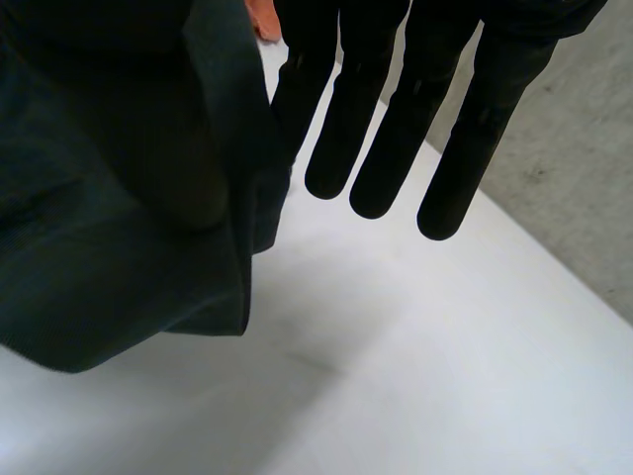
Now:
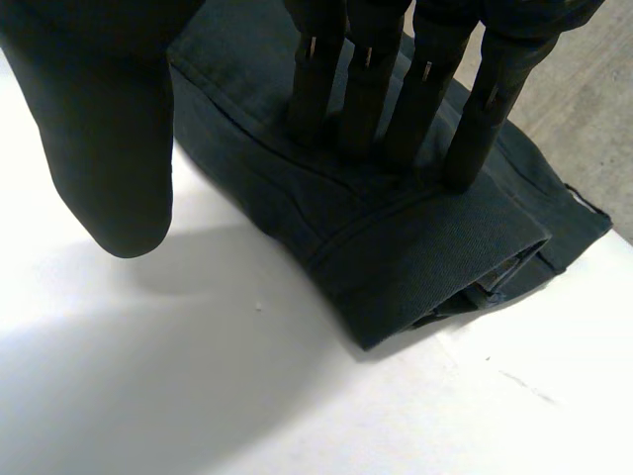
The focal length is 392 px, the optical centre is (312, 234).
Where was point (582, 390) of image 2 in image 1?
[370, 357]
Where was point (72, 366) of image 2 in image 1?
out of view
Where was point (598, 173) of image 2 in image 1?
hidden
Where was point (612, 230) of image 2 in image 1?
[489, 200]
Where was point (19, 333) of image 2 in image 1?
out of view
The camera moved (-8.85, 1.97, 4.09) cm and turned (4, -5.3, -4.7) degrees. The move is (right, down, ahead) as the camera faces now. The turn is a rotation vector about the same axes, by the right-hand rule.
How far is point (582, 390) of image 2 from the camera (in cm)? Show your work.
In image 1: (370, 357)
Lens distortion: small
With the camera's turn undone = (370, 357) rotated by (-4, 5.3, 4.7) degrees = (398, 396)
Disparity in x = 398 - 582 = -184 px
Pixels from centre = 398 - 312 = 86 px
Depth = (focal length · move right - pixels from centre · move ahead) / disparity = (392 · (-8.85) - 86 · 4.09) / (-184) = (-3469.2 - 351.74) / (-184) = -3820.94 / (-184) = 20.8 cm
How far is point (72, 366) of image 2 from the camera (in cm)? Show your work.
In image 1: out of view, so can't triangulate
Estimated depth ≈ 9.9 cm
